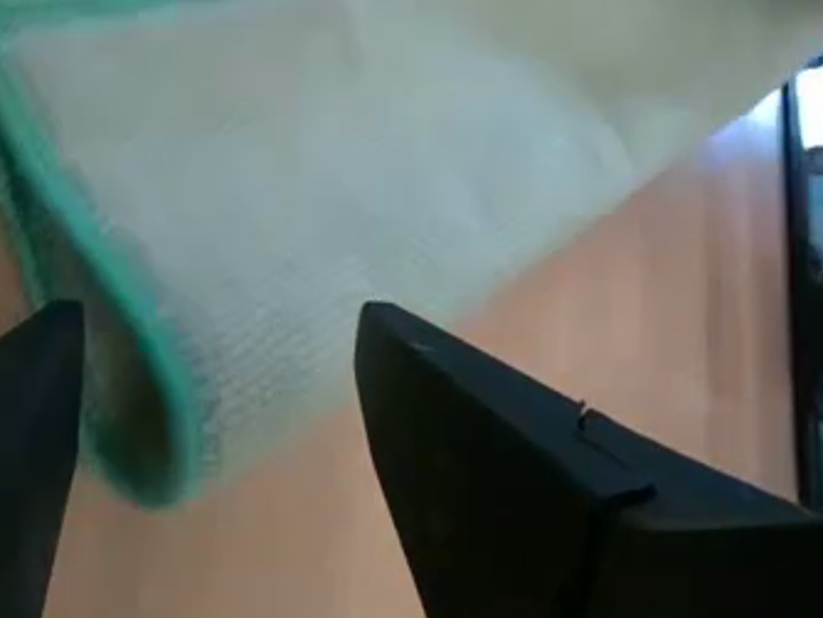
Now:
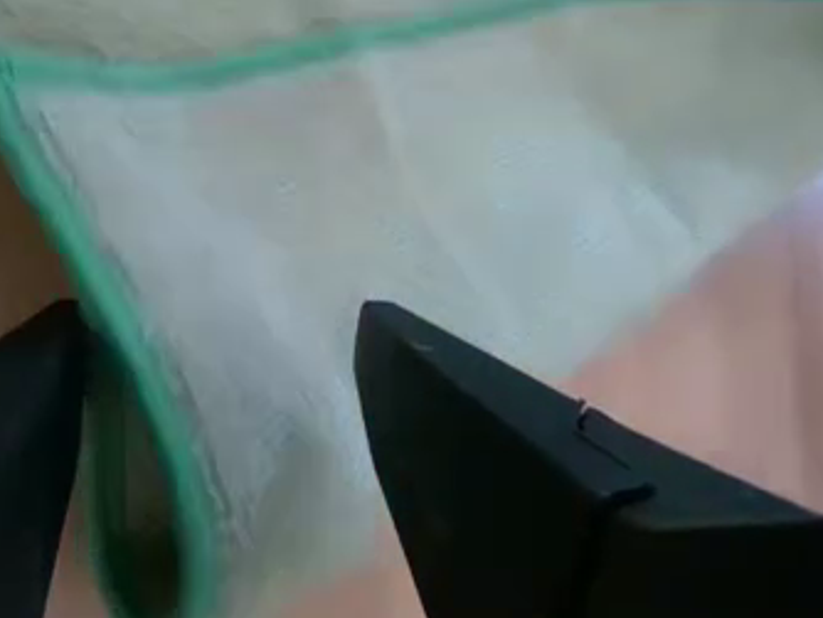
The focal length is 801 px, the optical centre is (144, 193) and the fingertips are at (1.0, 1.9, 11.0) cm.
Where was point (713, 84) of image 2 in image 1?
[654, 27]
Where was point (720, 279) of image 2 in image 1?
[645, 208]
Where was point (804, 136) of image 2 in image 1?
[726, 75]
